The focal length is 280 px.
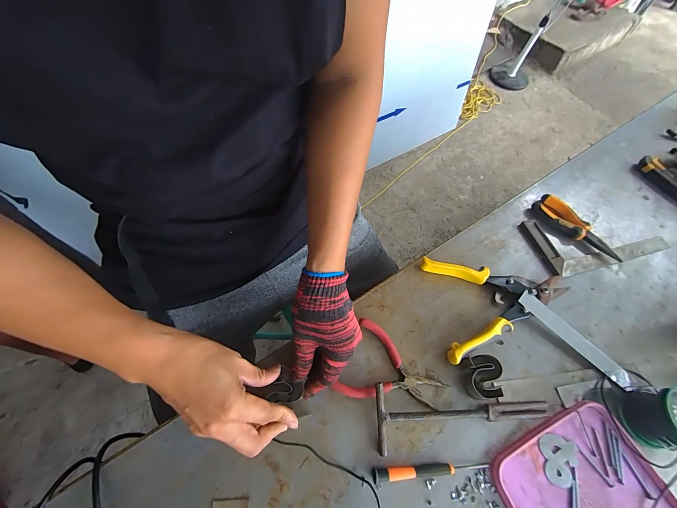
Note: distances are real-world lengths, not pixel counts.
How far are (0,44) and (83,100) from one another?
1.60 inches

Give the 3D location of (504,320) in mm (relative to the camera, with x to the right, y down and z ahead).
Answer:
(238, 95, 408)

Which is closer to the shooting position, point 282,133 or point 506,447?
point 282,133

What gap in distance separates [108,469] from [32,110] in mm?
372

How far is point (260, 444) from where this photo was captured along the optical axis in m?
0.292

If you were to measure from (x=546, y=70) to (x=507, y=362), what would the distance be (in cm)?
262.0

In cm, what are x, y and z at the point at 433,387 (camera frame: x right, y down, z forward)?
(12.8, 18.0, 38.1)

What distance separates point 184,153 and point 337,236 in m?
0.170

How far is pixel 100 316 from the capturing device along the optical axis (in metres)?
0.260

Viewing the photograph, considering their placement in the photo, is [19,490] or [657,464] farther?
[19,490]

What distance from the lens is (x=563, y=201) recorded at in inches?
21.04

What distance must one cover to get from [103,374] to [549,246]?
4.656 ft

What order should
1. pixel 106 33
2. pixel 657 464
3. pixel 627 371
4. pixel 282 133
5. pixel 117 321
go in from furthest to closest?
pixel 627 371 > pixel 657 464 > pixel 282 133 > pixel 117 321 > pixel 106 33

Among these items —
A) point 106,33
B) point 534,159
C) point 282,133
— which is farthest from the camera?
point 534,159

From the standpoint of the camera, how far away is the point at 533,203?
0.545m

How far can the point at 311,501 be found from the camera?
1.046ft

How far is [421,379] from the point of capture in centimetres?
37.9

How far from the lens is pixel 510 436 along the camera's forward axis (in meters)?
0.363

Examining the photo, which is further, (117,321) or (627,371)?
(627,371)

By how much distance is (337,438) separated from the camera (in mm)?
349

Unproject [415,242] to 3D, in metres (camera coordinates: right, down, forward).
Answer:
(0.376, -0.057, 1.390)

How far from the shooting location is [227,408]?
0.266 m

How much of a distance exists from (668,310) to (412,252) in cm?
92.4
